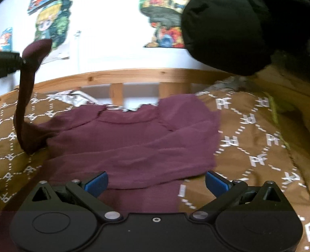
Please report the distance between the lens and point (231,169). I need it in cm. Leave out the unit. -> 22.1
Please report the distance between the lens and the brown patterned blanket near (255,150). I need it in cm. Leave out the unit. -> 23.7
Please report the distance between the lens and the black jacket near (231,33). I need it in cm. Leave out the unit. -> 23.7
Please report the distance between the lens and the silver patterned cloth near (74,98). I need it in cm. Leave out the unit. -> 53.9
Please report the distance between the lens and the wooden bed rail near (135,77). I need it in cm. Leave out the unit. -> 54.4
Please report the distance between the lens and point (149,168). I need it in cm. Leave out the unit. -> 25.6
